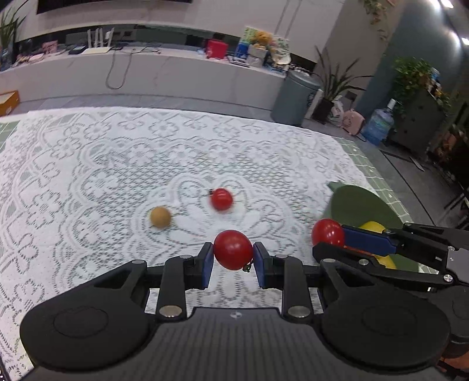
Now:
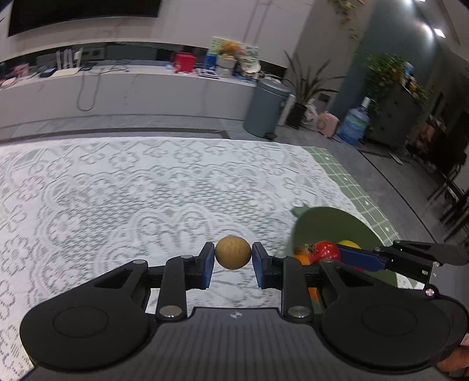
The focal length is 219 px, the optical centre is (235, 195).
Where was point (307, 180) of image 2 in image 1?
[336, 167]
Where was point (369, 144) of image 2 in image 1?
[392, 146]
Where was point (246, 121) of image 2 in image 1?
[274, 111]
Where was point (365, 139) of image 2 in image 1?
[388, 140]
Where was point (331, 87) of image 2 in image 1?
[359, 85]
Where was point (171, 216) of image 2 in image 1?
[212, 182]
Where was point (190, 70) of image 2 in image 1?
[221, 56]
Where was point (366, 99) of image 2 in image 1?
[392, 100]
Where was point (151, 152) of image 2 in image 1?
[191, 124]
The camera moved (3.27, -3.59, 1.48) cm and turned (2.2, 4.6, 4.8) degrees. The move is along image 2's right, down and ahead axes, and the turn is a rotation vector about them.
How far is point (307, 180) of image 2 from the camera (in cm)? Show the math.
In image 1: (336, 167)
Lens distortion: too large to triangulate
Estimated depth ≈ 52.1 cm
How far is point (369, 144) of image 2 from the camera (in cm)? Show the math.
In image 1: (392, 146)
Lens distortion: too large to triangulate
Estimated depth ≈ 253.6 cm
